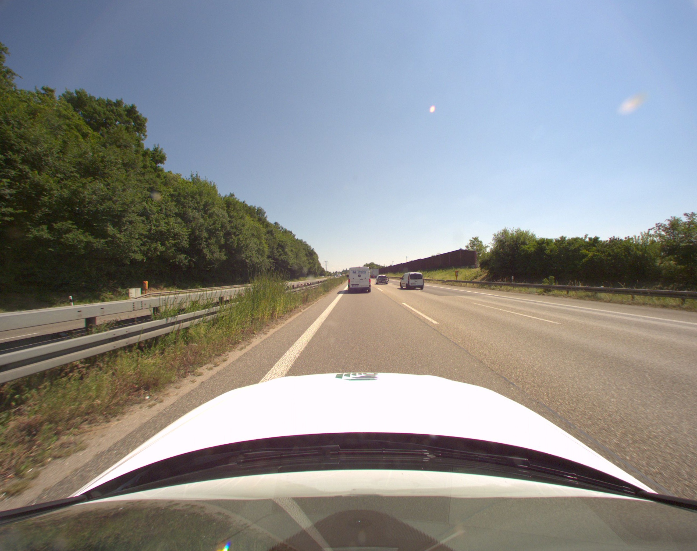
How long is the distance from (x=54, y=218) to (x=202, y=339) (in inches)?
1027

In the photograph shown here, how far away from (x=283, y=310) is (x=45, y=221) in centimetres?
2677

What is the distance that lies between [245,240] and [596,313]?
51396 millimetres

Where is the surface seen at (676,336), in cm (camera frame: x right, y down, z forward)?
(773, 149, 623)

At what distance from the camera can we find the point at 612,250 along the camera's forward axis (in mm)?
18192

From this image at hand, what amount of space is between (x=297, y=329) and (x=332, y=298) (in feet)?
34.2

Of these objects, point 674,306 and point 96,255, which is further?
point 96,255

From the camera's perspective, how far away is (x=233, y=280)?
183ft

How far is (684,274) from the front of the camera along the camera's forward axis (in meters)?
14.2

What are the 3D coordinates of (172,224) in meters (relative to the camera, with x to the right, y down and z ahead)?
(-22.95, -6.16, 33.14)

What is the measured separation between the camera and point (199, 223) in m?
39.1

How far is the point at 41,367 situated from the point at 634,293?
66.0ft

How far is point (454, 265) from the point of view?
56229 mm

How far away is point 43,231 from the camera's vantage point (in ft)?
62.6

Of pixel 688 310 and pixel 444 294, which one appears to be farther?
pixel 444 294

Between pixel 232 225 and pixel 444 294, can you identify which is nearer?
pixel 444 294

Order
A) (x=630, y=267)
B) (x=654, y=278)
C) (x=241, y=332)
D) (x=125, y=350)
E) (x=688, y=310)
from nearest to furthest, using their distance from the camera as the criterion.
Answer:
(x=125, y=350)
(x=241, y=332)
(x=688, y=310)
(x=654, y=278)
(x=630, y=267)

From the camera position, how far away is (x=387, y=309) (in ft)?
37.8

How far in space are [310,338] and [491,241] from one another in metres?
30.3

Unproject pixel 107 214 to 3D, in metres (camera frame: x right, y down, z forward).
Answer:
(-22.61, -5.42, 23.99)

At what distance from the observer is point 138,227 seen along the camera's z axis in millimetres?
26315

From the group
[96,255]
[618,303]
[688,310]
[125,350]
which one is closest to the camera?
[125,350]

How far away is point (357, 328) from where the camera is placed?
7648mm
